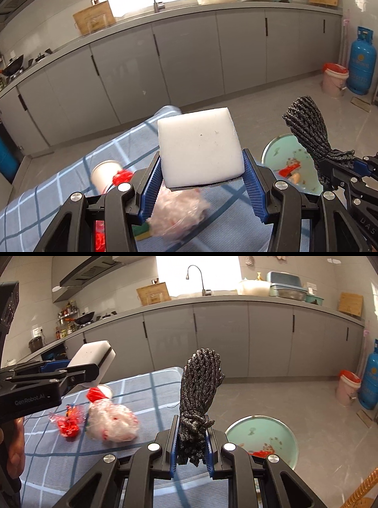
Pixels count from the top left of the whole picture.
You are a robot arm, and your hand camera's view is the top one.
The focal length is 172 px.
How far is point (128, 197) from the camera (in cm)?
7.1
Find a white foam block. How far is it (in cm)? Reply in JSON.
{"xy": [200, 145], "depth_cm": 11.4}
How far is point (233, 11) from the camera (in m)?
1.026
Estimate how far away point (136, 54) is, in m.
1.007
